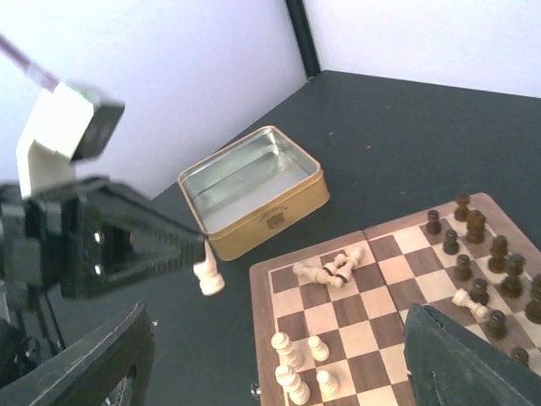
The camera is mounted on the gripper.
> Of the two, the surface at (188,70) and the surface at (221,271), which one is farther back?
The surface at (188,70)
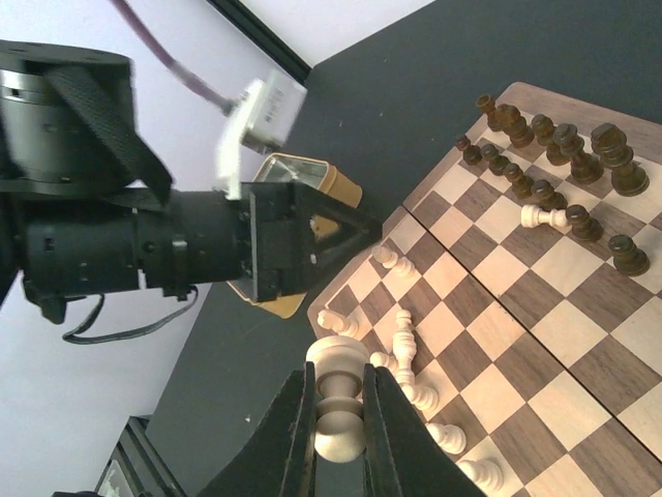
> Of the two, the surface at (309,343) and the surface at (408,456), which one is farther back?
The surface at (309,343)
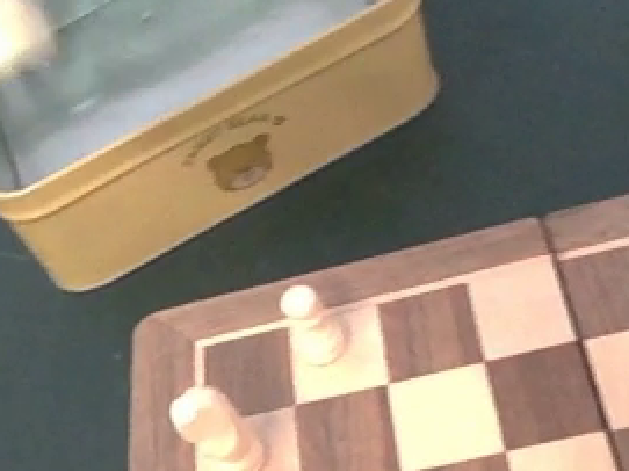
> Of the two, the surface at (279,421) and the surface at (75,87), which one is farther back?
The surface at (75,87)
